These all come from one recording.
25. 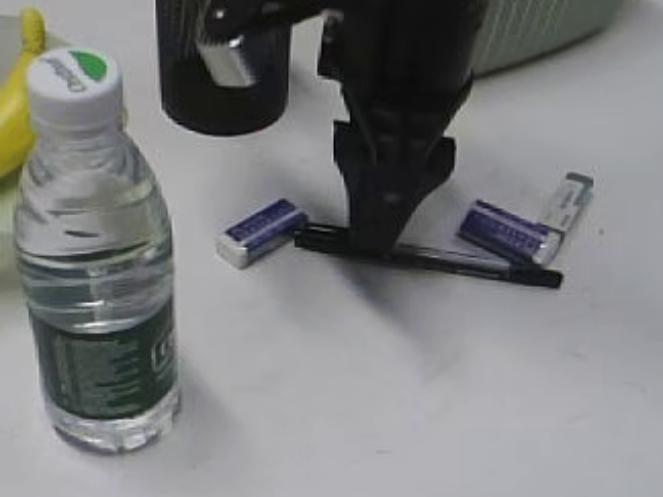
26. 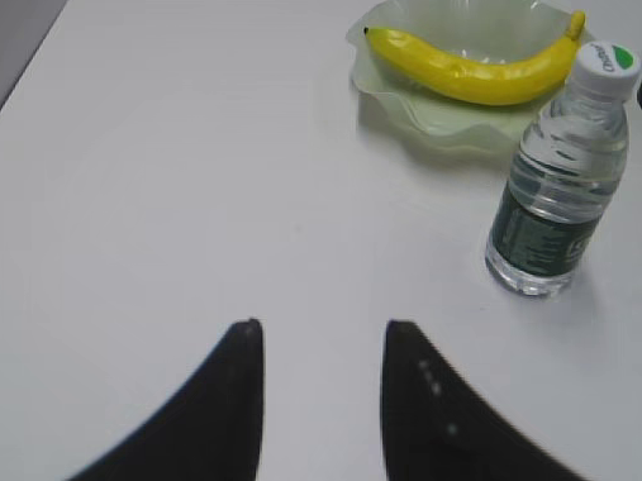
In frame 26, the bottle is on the right.
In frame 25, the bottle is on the left.
